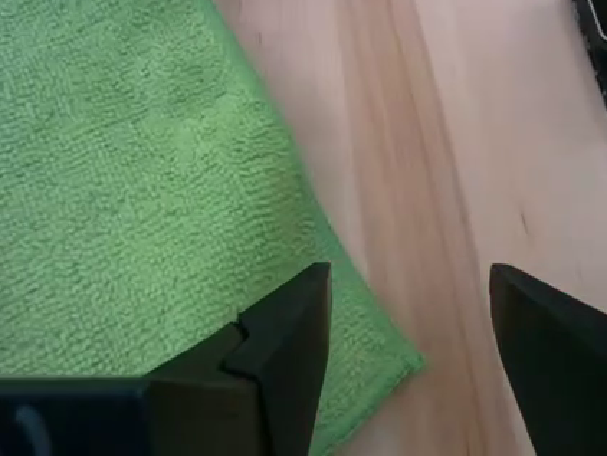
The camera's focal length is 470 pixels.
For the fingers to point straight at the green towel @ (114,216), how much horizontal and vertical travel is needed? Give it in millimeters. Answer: 78 to the left; 9 up
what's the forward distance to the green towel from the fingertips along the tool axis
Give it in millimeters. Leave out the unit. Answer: 18
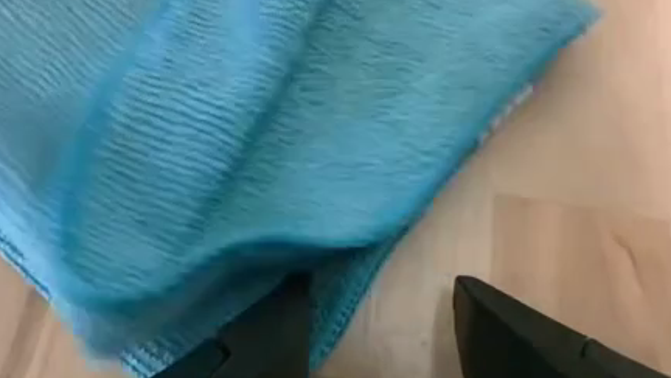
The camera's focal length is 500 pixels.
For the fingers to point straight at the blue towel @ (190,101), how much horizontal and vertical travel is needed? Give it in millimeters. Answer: 43 to the left; 40 up
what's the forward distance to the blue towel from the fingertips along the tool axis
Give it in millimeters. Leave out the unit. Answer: 15
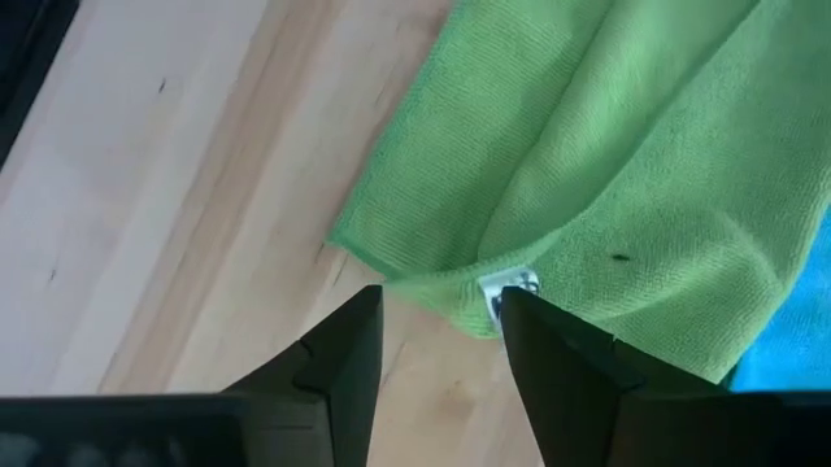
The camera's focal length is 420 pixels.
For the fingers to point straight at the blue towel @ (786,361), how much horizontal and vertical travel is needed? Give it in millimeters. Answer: 176 to the right; 78 down
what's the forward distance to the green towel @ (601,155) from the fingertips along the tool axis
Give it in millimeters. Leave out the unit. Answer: 108
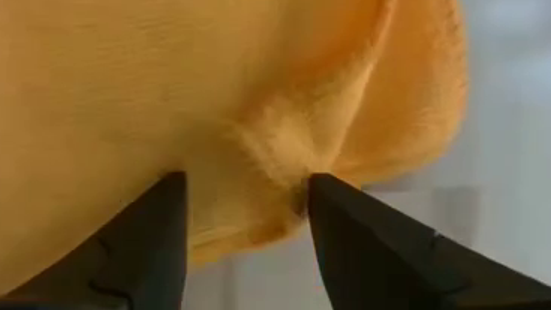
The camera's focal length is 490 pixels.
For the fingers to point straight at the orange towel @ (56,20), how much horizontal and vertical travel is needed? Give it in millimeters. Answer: 44 to the left; 38 up
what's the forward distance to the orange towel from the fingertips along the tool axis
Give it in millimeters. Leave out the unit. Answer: 6
